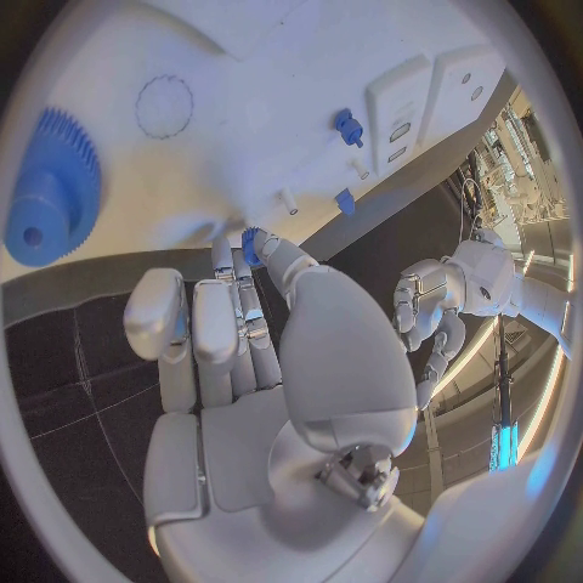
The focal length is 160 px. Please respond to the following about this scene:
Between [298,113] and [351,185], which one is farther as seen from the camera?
[351,185]

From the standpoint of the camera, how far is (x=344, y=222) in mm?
310

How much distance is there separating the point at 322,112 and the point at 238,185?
6.5 centimetres

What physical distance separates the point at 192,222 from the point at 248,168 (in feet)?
0.168

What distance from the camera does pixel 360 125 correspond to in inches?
2.99

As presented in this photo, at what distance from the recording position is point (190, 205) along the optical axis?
8.9cm

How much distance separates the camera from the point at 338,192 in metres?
0.178

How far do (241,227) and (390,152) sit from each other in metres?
0.162

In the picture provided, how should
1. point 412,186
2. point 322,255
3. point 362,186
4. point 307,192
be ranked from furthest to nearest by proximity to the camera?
point 322,255, point 412,186, point 362,186, point 307,192

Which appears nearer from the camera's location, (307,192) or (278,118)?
(278,118)

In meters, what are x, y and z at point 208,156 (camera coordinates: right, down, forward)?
(-0.040, -0.056, 0.068)

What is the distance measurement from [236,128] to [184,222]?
64mm

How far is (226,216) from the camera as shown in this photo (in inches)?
4.76

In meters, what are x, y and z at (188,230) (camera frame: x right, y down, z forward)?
(-0.073, -0.037, 0.108)

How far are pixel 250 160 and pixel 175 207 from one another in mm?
52

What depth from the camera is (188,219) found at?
99 mm

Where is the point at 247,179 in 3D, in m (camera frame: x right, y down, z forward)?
(-0.025, -0.060, 0.098)

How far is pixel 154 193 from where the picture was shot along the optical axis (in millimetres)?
65

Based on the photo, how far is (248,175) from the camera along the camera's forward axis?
0.314 ft

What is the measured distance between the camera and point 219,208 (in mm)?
108

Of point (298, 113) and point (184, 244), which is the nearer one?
point (298, 113)

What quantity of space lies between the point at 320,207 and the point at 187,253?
0.157 meters

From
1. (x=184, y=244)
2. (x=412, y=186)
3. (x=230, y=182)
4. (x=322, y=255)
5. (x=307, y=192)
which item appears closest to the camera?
(x=230, y=182)
